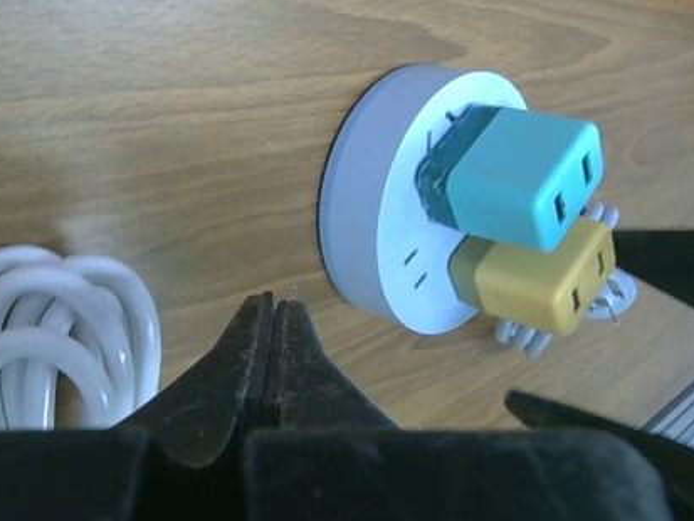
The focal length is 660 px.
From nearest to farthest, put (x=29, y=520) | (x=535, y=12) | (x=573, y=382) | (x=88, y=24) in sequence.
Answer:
(x=29, y=520), (x=88, y=24), (x=535, y=12), (x=573, y=382)

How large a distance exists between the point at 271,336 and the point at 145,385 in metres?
0.061

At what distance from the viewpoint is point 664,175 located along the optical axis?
1.559 feet

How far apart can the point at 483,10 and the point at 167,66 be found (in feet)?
0.496

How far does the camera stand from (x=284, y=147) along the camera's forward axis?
8.41 inches

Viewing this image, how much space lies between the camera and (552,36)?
0.316 metres

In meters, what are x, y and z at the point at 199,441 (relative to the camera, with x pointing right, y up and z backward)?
(-0.016, -0.020, -0.072)

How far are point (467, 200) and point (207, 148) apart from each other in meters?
0.082

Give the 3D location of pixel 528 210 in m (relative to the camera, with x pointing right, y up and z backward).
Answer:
(0.052, 0.015, -0.194)

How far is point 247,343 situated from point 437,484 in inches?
3.26

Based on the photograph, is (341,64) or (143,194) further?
(341,64)

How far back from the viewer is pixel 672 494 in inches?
7.13

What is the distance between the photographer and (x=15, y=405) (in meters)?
0.147

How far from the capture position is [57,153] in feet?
0.522

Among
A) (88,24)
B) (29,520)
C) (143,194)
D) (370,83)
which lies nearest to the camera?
(29,520)

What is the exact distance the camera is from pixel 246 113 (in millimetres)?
198

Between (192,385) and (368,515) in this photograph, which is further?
(192,385)

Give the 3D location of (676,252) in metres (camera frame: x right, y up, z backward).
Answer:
(0.119, 0.003, -0.245)

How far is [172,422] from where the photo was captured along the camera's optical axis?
0.079 meters

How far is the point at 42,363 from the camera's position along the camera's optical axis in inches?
5.63

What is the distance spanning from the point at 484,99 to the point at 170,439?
193 millimetres

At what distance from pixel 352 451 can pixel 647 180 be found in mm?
471

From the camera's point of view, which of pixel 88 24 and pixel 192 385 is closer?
pixel 192 385
